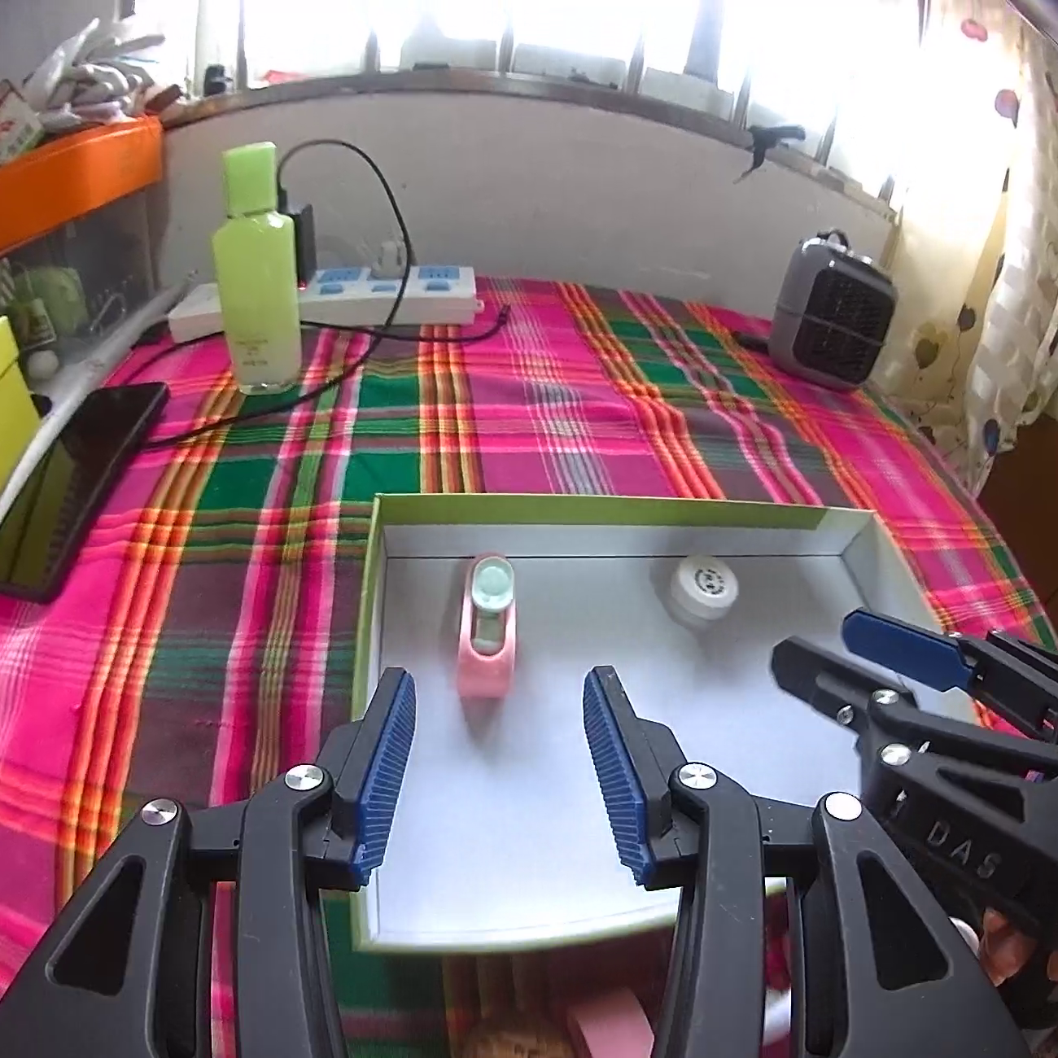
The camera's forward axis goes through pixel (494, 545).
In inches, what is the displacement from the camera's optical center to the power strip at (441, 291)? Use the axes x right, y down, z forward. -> (-1.7, -7.8, 13.4)
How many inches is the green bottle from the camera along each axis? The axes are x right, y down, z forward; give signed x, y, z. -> (-5.1, -6.6, 8.2)
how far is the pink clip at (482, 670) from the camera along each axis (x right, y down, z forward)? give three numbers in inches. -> (-0.2, 1.4, 6.1)
